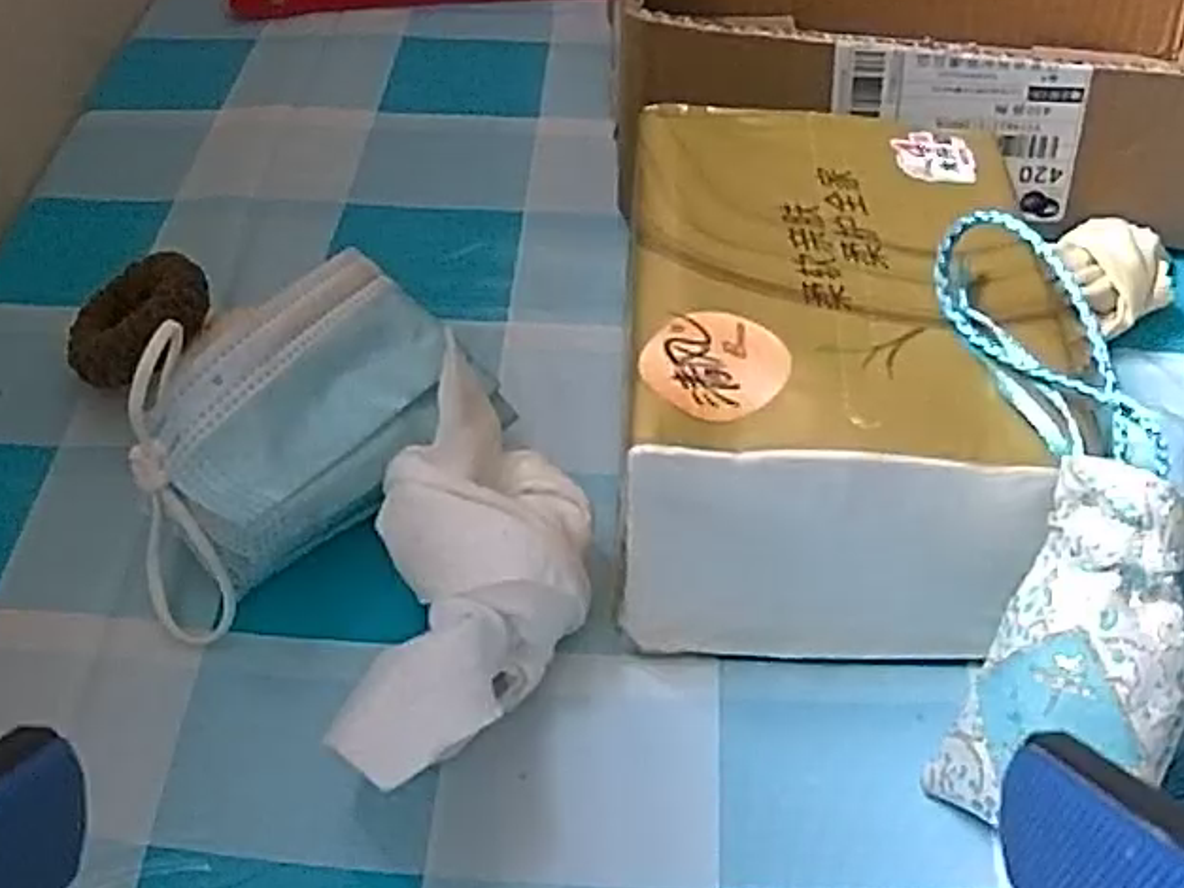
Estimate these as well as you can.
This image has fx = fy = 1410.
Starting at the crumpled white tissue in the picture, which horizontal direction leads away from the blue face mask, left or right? right
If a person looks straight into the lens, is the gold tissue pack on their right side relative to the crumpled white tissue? no
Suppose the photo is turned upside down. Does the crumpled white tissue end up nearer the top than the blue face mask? yes
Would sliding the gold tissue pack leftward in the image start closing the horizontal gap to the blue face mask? yes
